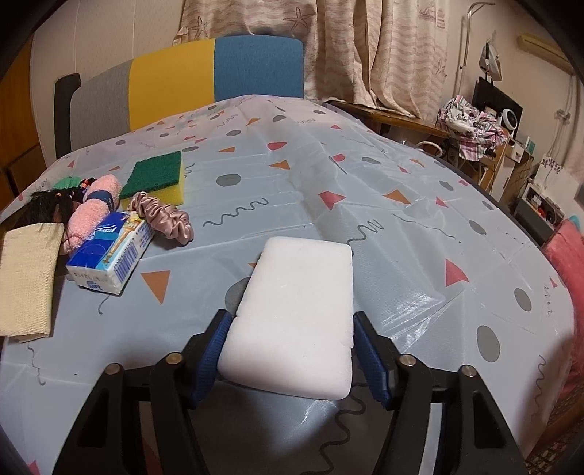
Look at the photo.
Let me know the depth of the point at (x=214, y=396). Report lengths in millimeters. Its depth is about 88 millimeters.
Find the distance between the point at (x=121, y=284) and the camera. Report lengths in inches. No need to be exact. Close to 5 inches.
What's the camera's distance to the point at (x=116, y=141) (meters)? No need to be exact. I'd estimate 0.42 meters.
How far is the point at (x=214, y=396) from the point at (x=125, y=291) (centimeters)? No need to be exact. roughly 10 centimeters
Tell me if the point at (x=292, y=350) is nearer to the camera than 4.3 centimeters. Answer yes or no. no
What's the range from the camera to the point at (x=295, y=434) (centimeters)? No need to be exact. Close to 8 centimeters.
